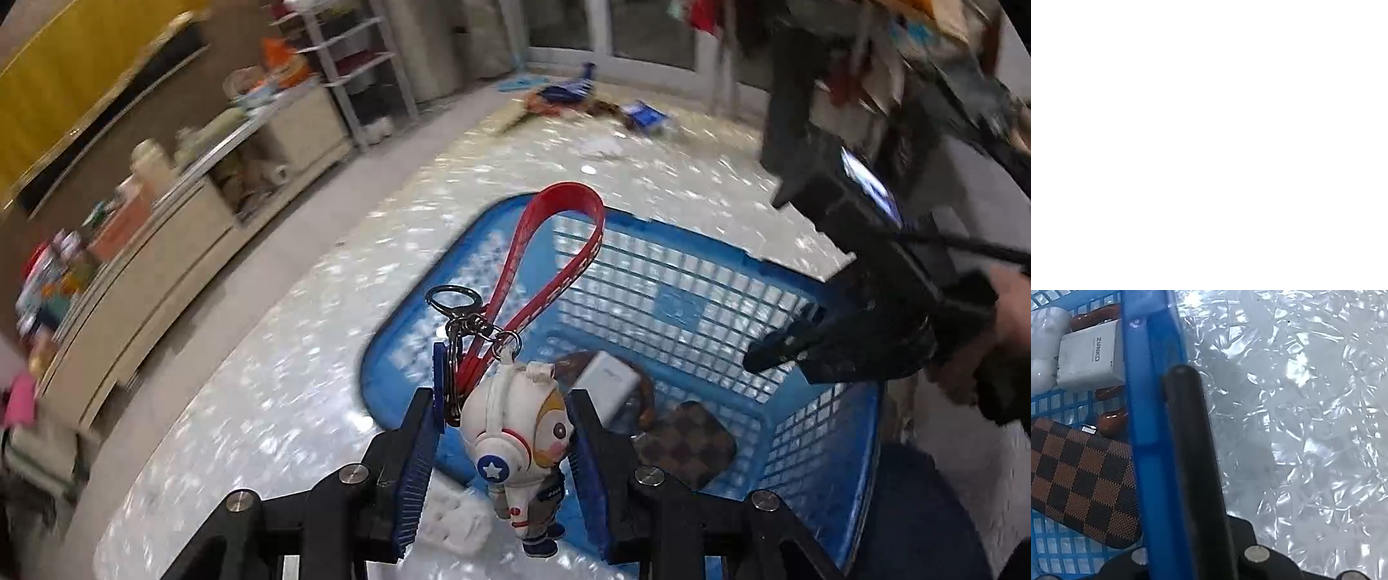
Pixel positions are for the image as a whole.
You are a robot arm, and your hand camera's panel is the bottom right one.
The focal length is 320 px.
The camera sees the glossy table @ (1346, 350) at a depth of 184 millimeters.
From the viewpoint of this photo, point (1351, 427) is 174 millimeters away.
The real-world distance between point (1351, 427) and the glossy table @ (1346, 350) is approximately 50 millimeters.
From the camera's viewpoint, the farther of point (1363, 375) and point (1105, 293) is point (1105, 293).
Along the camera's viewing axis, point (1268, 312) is 199 millimeters out.
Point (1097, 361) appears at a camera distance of 167 millimeters.
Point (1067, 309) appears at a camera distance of 225 millimeters.
